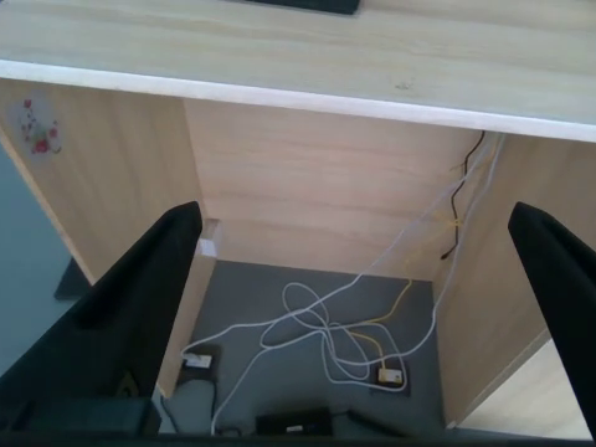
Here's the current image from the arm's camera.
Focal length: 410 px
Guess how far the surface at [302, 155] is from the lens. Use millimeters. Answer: Approximately 1028 mm
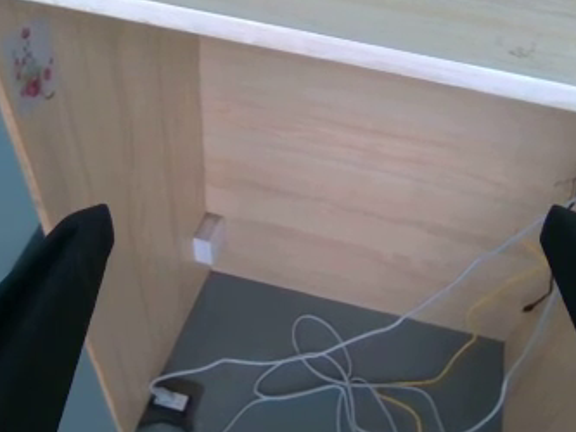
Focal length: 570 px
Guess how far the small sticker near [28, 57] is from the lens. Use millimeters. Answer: Approximately 557 mm
